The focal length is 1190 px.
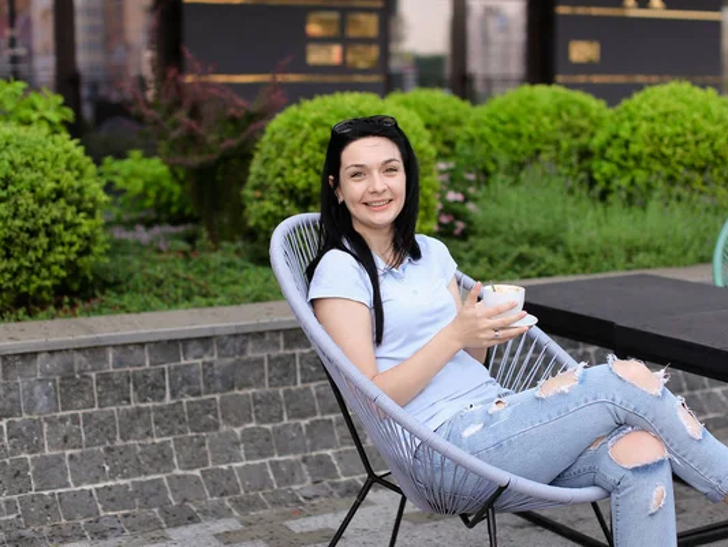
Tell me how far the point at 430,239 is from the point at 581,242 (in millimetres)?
2965

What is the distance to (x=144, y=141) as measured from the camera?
8.77 metres

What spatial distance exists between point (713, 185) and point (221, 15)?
14.7ft

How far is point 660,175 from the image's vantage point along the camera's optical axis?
7281 mm

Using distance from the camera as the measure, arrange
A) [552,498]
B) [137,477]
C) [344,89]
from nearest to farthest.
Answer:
[552,498] → [137,477] → [344,89]

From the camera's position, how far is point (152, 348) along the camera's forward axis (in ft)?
13.9

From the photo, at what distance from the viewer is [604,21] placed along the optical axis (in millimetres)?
11574

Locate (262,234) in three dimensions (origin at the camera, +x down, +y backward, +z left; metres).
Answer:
(-0.20, -6.24, 0.53)

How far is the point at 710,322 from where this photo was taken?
3.40 metres

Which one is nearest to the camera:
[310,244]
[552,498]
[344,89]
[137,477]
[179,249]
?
[552,498]

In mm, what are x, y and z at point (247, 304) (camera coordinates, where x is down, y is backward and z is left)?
(123, -4777, 465)

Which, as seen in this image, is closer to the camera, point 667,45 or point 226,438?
point 226,438

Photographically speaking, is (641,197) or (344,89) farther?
(344,89)

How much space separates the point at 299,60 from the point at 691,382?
5815 millimetres

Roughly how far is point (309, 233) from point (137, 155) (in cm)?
474

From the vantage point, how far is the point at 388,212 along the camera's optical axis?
3099 mm

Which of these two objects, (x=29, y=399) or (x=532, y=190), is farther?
(x=532, y=190)

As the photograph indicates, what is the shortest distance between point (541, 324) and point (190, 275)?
224 cm

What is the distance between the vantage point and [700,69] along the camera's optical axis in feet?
39.9

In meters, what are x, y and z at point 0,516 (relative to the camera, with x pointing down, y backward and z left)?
(0.80, -3.93, 1.19)

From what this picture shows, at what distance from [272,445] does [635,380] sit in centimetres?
190

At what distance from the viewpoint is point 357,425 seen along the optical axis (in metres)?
4.53

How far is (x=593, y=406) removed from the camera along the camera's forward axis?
2.80 meters
